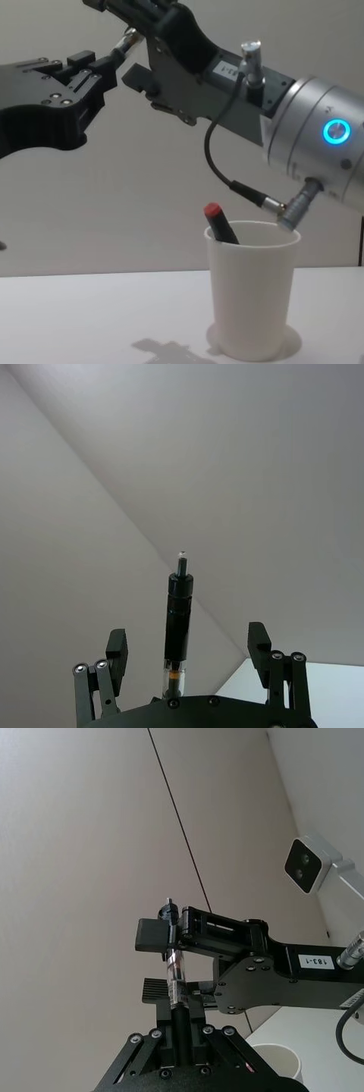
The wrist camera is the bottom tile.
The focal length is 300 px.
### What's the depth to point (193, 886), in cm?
Around 58.6 centimetres.

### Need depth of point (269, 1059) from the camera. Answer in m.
Around 0.354 metres.

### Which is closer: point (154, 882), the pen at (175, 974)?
The pen at (175, 974).

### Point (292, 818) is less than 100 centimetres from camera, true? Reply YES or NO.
YES.

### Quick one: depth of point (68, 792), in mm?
Around 464 millimetres.

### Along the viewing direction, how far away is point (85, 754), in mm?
Around 494 millimetres.

